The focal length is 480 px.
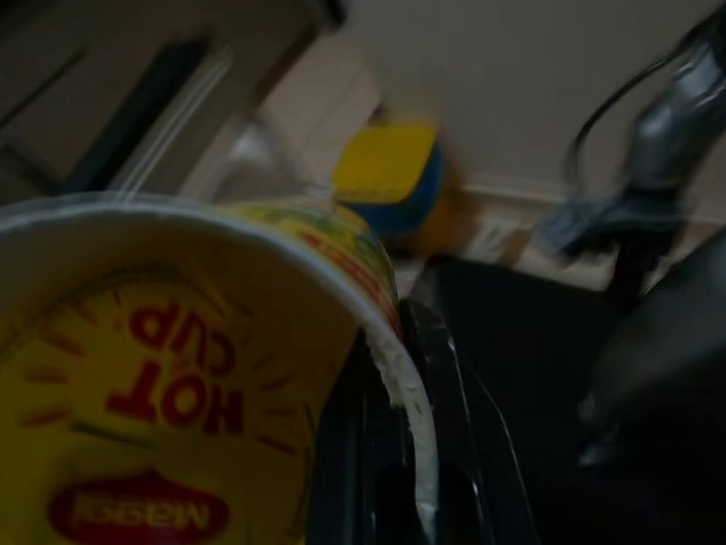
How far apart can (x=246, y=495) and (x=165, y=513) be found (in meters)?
0.017

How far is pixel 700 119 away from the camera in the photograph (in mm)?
332

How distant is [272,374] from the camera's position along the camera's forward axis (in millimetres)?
114

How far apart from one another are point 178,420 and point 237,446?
0.015 meters

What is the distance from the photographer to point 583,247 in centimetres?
39.4

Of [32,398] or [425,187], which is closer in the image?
[32,398]

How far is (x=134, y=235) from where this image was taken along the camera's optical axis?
8.9 centimetres

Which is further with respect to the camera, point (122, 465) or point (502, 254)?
point (502, 254)

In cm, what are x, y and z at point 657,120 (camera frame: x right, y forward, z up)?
(21.9, 35.0, 11.3)

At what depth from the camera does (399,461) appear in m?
0.063

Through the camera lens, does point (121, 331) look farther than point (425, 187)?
No

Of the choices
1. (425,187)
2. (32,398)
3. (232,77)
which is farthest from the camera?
(425,187)

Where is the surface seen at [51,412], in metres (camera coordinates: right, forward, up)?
(-0.062, 0.096, -0.028)

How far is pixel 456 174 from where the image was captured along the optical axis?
3.520 ft

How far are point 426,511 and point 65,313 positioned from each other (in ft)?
0.255

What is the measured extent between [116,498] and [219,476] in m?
0.020

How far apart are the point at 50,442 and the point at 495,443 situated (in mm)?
86

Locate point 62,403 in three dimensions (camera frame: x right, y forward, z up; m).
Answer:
(-0.060, 0.097, -0.026)

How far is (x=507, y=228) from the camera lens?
1.131m

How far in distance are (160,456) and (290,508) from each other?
3.0 centimetres

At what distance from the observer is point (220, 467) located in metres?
0.106

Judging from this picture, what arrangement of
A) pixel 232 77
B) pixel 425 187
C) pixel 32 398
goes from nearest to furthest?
pixel 32 398 < pixel 232 77 < pixel 425 187

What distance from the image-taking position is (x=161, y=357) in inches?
4.32
